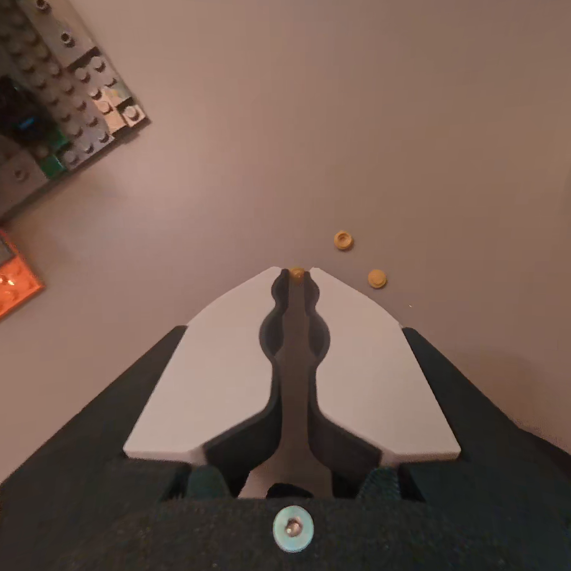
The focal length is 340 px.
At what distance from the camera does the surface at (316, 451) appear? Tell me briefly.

The surface at (316, 451) is at a depth of 7.4 centimetres.

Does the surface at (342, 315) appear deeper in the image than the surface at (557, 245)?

no

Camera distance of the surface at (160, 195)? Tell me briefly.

The depth of the surface at (160, 195) is 15.2 centimetres.

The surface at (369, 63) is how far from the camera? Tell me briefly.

In this image, the depth of the surface at (369, 63) is roughly 14.7 centimetres.

